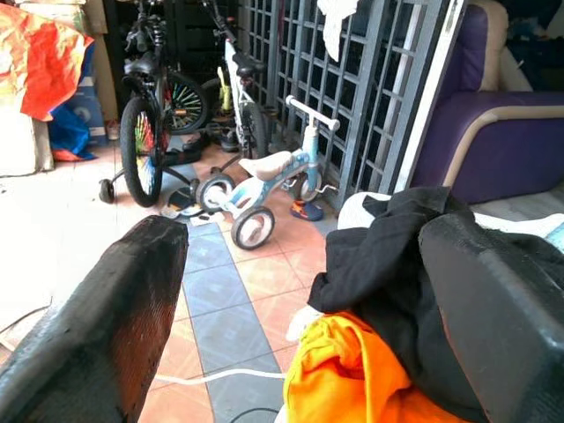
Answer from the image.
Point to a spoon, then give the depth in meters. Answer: I can't find the spoon in this picture.
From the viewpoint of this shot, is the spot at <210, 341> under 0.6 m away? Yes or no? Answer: No
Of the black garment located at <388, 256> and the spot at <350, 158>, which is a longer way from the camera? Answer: The spot at <350, 158>
